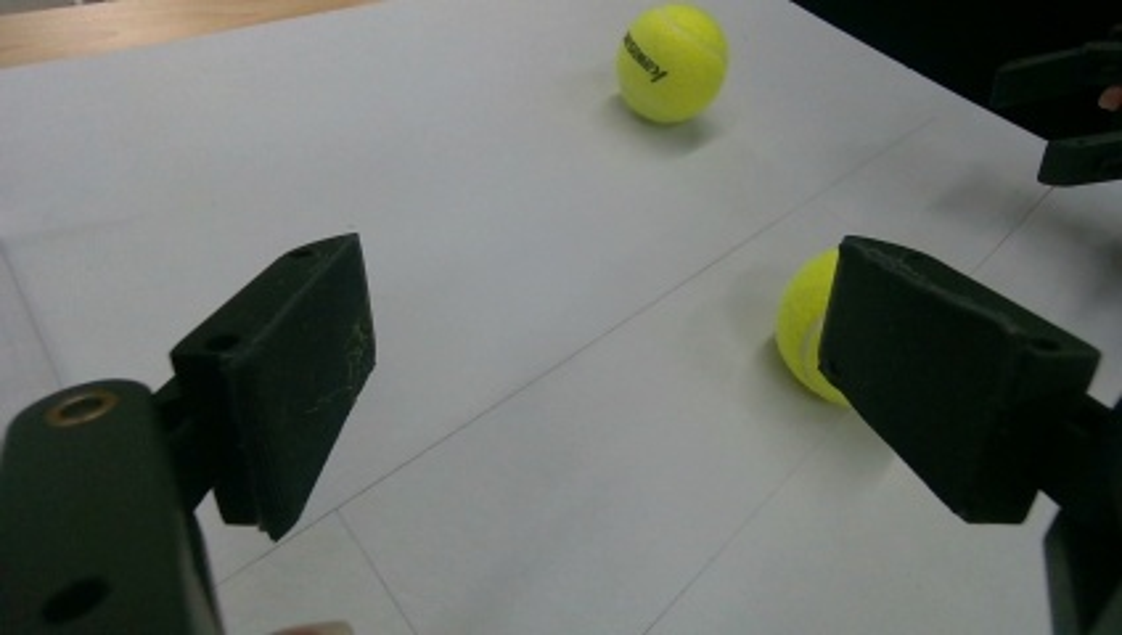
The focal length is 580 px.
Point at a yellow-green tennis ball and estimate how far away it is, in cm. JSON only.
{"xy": [805, 302], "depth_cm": 22.6}
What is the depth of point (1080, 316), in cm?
32.0
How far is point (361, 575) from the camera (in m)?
0.174
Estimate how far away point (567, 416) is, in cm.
22.1
